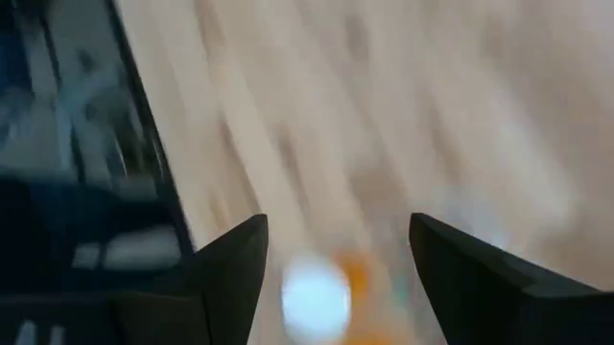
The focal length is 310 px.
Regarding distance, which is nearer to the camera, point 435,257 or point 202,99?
point 435,257

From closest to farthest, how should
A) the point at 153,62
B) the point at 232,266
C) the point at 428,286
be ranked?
the point at 232,266, the point at 428,286, the point at 153,62

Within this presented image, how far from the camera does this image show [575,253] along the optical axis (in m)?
0.19

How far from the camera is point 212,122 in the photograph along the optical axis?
314 mm

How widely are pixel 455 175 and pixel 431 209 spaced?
0.096 feet

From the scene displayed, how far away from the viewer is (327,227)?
0.26m

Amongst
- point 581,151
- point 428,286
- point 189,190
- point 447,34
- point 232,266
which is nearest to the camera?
point 232,266

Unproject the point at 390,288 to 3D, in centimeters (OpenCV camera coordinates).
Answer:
(5.8, 8.9, 23.5)

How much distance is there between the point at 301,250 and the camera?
26.8cm

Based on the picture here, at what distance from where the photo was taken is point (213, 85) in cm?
31.4

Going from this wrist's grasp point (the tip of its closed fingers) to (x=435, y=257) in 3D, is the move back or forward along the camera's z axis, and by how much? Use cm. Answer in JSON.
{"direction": "back", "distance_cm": 2.3}

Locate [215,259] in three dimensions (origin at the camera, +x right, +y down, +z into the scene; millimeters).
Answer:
(-23, 20, 70)

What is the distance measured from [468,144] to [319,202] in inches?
4.77

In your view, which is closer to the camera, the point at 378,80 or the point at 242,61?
the point at 378,80

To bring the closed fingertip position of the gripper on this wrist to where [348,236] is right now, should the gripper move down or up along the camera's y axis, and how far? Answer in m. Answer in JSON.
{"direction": "down", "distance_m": 0.033}

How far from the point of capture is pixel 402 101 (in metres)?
0.23

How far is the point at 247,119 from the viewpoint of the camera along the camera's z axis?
29.5 centimetres

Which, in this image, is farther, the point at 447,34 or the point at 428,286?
the point at 447,34

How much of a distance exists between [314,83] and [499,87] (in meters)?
0.14

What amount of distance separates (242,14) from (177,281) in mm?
301

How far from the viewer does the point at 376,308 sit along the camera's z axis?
0.785 feet

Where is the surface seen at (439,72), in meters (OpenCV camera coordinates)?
(0.091, -0.073, 0.225)

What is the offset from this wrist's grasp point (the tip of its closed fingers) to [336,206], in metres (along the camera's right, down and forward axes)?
(0.007, 0.010, 0.146)

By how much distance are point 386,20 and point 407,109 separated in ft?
0.24

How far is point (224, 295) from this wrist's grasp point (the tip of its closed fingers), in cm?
5.2

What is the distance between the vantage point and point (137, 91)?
0.37 meters

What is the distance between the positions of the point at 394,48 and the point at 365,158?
0.288 feet
